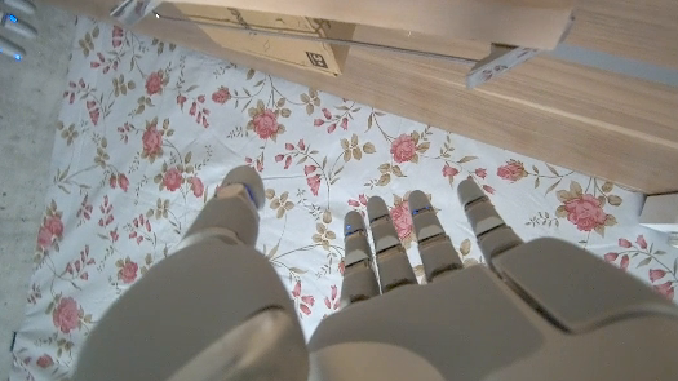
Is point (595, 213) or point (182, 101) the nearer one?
point (595, 213)

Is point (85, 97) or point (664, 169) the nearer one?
point (664, 169)

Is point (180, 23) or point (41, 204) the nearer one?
point (180, 23)

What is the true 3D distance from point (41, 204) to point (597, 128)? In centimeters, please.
115.7

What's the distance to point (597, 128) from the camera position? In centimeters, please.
31.1

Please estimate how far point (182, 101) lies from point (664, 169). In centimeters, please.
84.5

